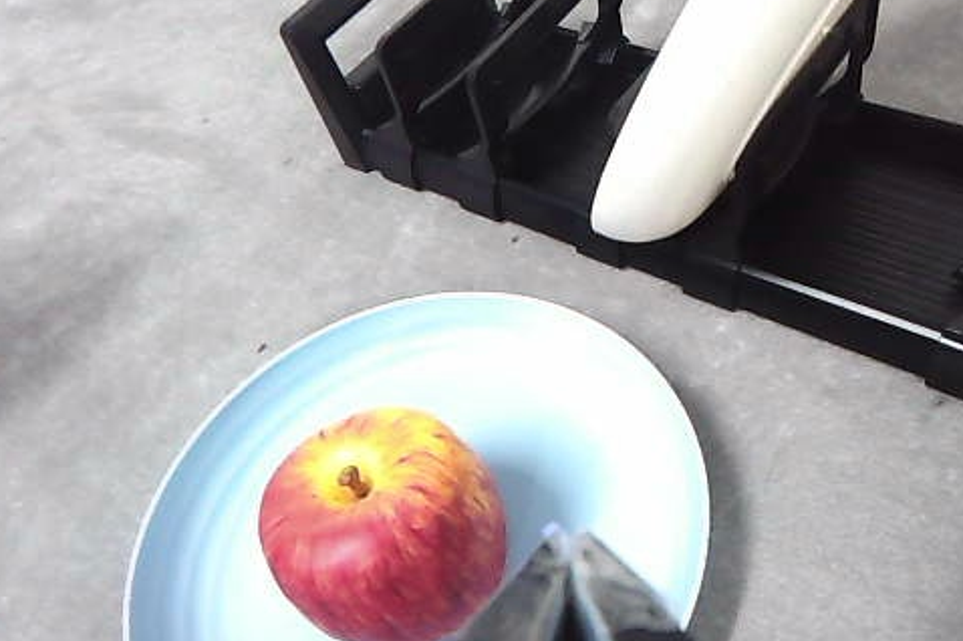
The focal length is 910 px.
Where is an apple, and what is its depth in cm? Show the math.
Position in the image: (383, 527)
Opposite edges: (303, 613), (470, 446)
Span in the image = √((470 - 303)² + (613 - 446)²) = 236 px
Real span ≈ 6.6 cm
Depth = focal length × real span / span in the image = 910 × 6.6 / 236 = 25.4 cm
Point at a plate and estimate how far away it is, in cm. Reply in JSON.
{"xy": [575, 428], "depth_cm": 33.8}
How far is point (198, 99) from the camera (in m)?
0.51
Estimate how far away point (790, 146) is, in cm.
36.7
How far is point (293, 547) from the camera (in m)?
0.25
